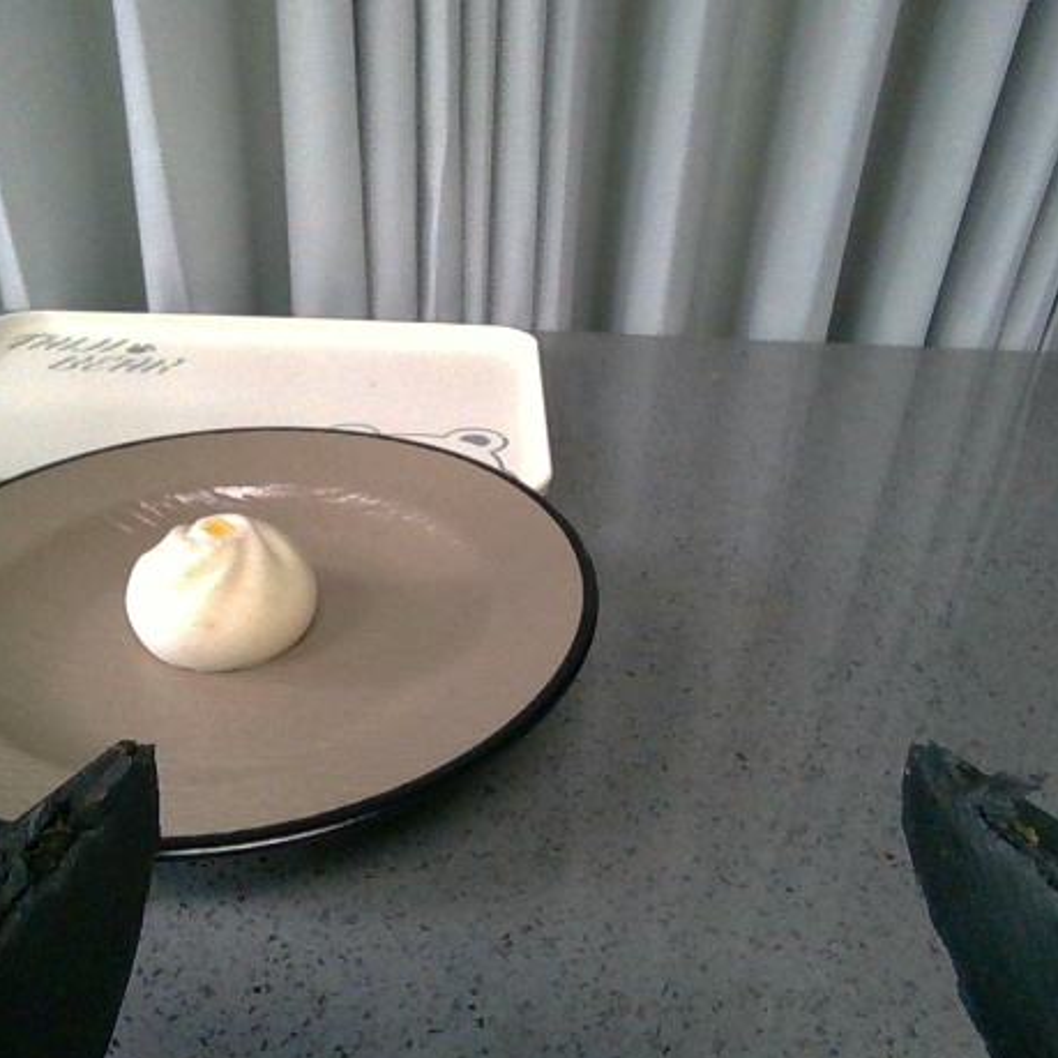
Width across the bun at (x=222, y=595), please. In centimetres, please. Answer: Just about 5.9cm.
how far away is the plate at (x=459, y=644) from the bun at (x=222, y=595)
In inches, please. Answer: The distance is about 2.9in.
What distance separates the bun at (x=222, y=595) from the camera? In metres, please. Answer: Roughly 0.269m.
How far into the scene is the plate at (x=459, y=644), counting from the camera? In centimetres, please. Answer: Maybe 28.7cm.
